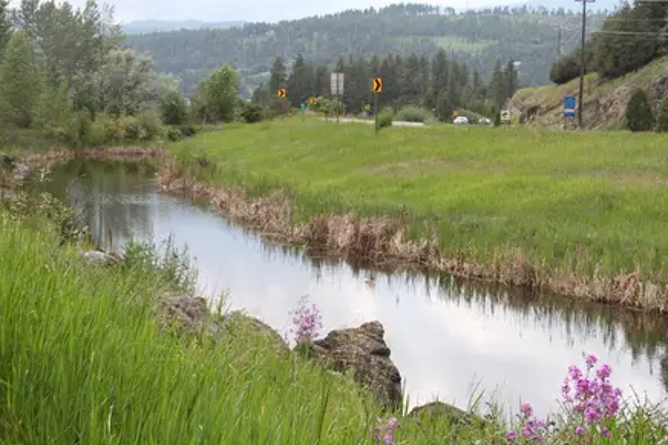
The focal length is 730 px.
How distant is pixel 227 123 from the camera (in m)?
74.1

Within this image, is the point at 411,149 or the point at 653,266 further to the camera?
the point at 411,149

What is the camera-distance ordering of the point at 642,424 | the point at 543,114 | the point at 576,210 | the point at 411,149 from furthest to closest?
the point at 543,114
the point at 411,149
the point at 576,210
the point at 642,424

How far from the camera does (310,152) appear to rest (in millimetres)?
40228

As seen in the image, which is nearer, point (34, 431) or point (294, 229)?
point (34, 431)

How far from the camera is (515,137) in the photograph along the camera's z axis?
33180 millimetres

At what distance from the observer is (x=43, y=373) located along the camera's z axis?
3.05 meters

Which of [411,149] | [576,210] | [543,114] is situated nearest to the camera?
[576,210]

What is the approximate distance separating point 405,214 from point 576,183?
636cm

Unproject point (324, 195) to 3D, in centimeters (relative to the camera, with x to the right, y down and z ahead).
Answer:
(-35, -94, 2533)

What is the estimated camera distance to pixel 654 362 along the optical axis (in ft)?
41.8

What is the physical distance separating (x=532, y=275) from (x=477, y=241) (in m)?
2.17

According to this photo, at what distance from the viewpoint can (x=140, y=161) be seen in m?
51.3

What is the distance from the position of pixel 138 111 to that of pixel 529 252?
56.0 metres

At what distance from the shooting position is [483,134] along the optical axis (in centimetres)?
3473

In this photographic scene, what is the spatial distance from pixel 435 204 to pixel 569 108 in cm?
2505

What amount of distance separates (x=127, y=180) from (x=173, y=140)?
25.1 meters

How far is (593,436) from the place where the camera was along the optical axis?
15.9 feet

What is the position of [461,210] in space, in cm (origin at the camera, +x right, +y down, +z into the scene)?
(395, -36, 2263)

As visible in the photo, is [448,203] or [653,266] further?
[448,203]

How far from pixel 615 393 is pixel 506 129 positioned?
103 feet

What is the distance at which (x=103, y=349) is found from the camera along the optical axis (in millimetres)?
3183

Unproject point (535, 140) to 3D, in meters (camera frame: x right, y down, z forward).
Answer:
(8.82, -3.60, 32.19)
